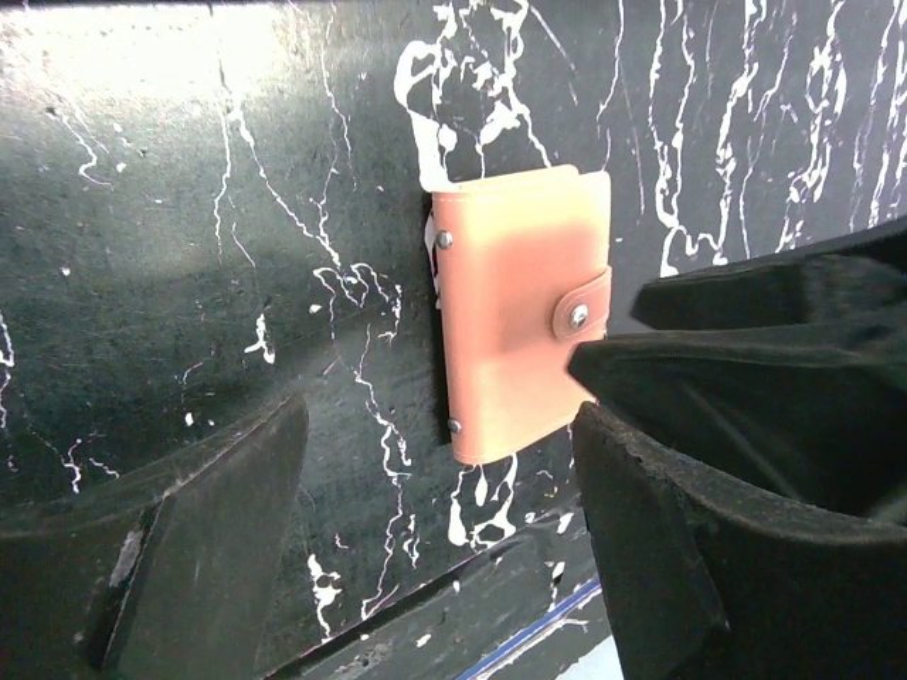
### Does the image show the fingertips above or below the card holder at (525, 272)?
Below.

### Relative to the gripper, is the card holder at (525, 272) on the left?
No.

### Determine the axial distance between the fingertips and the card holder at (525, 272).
Approx. 66 mm.

